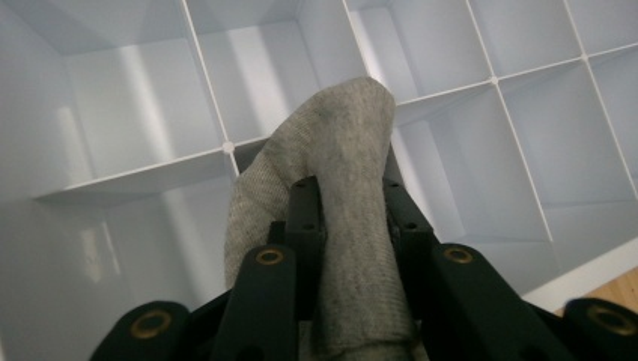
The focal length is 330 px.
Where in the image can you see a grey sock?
(342,151)

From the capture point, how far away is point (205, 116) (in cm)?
16.1

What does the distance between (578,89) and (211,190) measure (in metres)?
0.19

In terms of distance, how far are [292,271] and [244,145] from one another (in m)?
0.04

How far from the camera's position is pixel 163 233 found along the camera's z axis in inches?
5.85

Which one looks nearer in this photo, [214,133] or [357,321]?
[357,321]

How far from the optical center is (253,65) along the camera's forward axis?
6.70 inches

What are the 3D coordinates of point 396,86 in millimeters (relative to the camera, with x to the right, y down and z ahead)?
(46, -55, 191)

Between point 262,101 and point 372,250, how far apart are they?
12.0cm

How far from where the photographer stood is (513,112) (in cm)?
20.1

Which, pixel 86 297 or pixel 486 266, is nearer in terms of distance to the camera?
pixel 486 266

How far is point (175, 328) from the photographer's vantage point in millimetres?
54

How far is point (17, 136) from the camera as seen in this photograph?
0.317ft

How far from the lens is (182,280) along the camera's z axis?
0.15 m

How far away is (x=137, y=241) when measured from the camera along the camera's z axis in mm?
146

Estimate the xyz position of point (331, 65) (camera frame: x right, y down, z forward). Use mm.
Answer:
(6, -55, 156)

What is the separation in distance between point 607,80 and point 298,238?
0.23m
